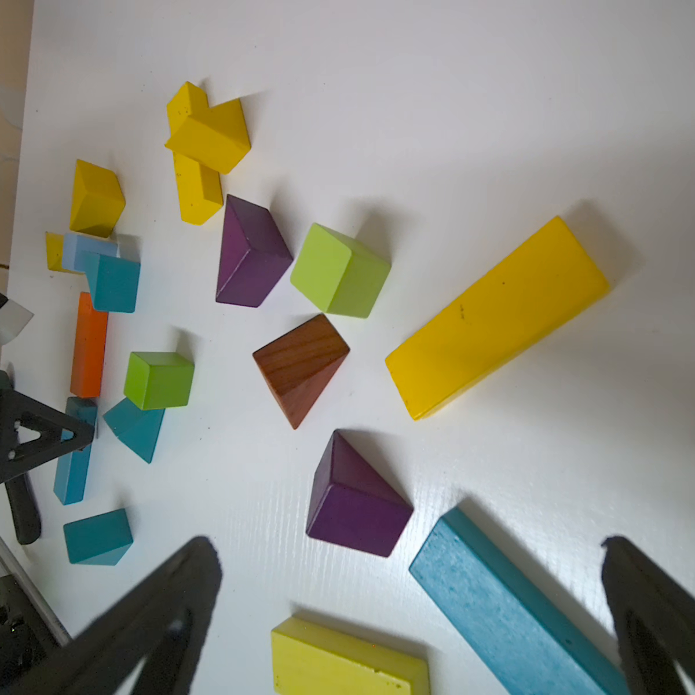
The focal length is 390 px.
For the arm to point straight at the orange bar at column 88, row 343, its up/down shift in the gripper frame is 6.8 cm down.
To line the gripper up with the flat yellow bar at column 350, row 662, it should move 2.5 cm to the left and 11.5 cm down.
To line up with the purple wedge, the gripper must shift left.
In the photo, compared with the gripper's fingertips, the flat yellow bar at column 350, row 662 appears lower.
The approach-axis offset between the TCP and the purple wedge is 6.1 cm.
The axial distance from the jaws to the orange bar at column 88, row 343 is 24.2 cm.
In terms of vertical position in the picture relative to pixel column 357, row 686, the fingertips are further up.
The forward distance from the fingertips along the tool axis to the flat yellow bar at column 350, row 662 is 3.6 cm.
